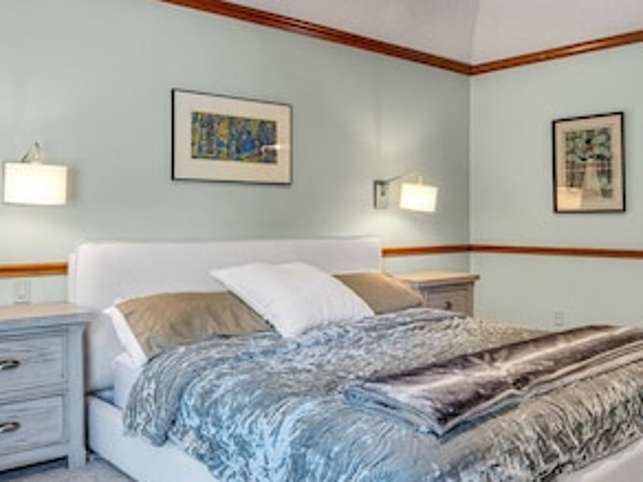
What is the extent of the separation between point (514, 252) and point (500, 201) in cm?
44

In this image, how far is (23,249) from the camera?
3.45 m

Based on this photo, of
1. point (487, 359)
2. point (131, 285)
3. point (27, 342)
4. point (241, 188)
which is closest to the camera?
point (487, 359)

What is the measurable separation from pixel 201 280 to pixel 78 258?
0.68 metres

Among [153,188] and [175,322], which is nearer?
[175,322]

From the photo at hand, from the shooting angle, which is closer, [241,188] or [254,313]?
[254,313]

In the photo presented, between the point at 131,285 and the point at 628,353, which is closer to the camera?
the point at 628,353

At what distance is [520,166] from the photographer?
540 centimetres

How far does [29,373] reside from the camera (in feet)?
9.97

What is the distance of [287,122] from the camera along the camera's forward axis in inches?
174

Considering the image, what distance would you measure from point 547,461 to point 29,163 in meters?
2.66

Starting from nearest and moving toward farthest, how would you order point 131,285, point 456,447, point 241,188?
point 456,447 → point 131,285 → point 241,188

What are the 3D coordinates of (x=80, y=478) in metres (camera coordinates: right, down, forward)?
(-1.06, 1.05, 3.07)

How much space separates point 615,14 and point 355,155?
80.7 inches

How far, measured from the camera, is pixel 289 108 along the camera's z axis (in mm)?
4435

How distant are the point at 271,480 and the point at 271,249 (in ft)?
7.06

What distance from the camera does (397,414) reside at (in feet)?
6.66

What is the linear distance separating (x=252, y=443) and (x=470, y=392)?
0.73 m

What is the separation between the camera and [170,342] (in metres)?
3.06

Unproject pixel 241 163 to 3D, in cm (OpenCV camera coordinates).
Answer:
(-50, -49, 420)

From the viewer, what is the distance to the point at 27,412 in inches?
120

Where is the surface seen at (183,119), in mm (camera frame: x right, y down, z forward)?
(-800, -714, 3956)

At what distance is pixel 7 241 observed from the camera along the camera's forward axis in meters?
3.40
